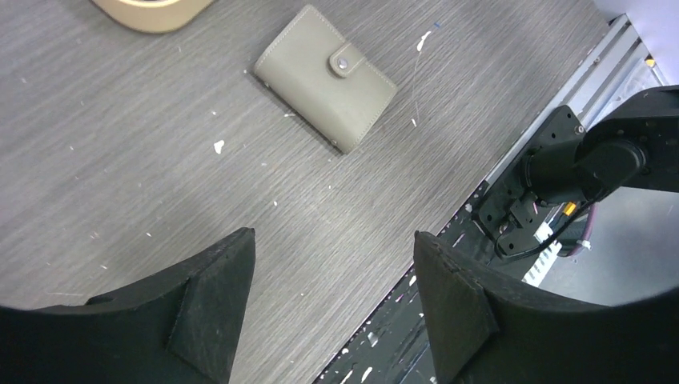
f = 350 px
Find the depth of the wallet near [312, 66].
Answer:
28 cm
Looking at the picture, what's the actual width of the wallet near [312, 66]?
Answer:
10 cm
